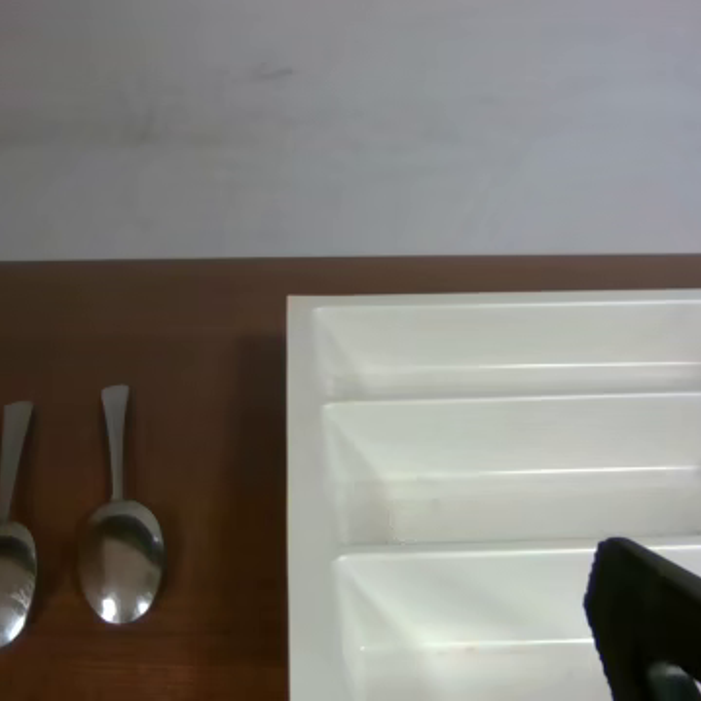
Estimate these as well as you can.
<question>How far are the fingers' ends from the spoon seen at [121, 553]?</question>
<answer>226 millimeters</answer>
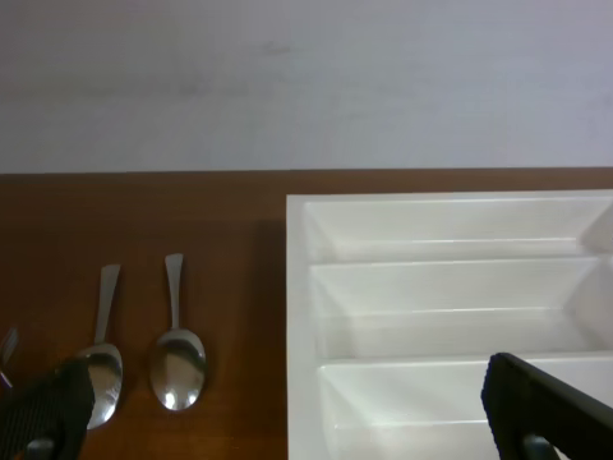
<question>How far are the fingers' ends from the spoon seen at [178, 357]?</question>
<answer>229 millimeters</answer>
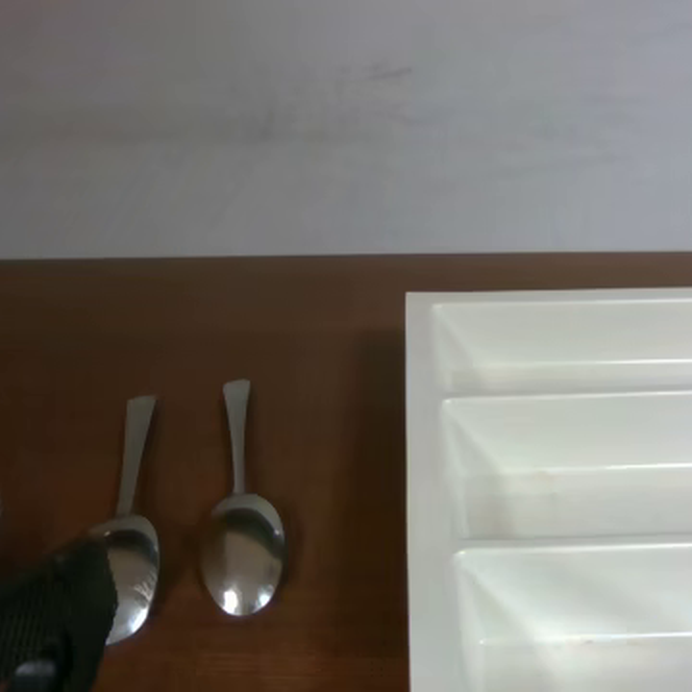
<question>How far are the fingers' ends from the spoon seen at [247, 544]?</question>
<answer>226 millimeters</answer>
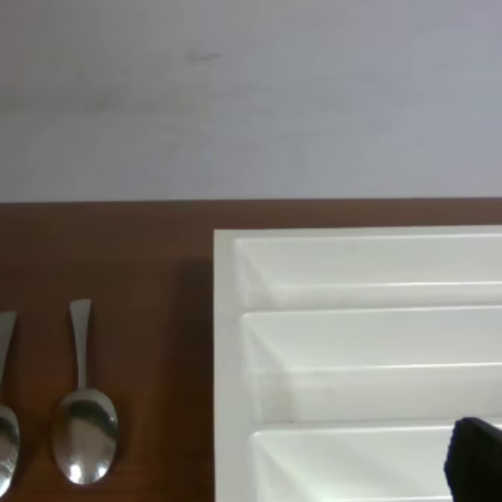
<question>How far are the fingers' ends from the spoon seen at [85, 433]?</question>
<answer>224 millimeters</answer>
